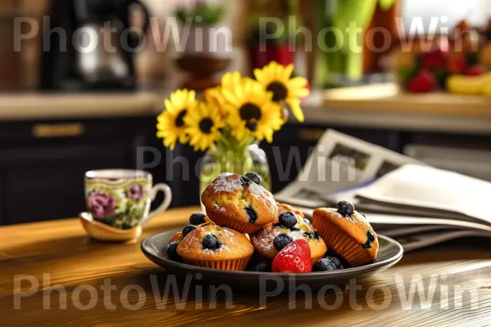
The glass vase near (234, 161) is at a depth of 146.0 centimeters.
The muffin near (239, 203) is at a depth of 113.8 centimeters.
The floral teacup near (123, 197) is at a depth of 134.5 centimeters.
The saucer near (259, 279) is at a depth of 107.8 centimeters.
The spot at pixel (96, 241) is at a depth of 135.8 centimeters.
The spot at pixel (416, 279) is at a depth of 119.6 centimeters.
